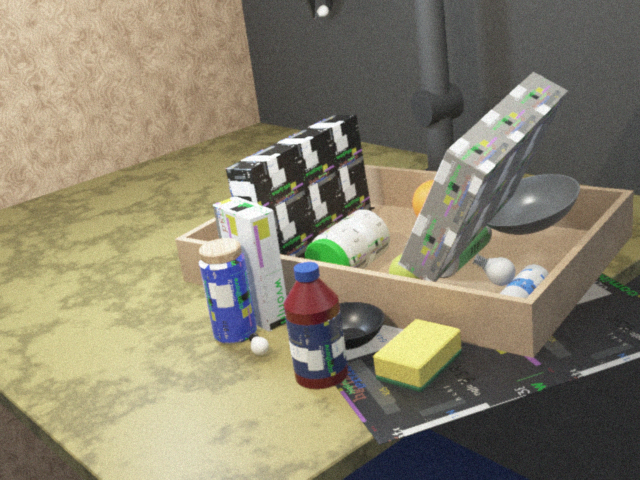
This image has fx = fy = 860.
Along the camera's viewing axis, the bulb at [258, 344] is 1.14 m out.
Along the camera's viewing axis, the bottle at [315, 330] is 1.02 m out.
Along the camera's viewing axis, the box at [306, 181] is 1.37 m out.
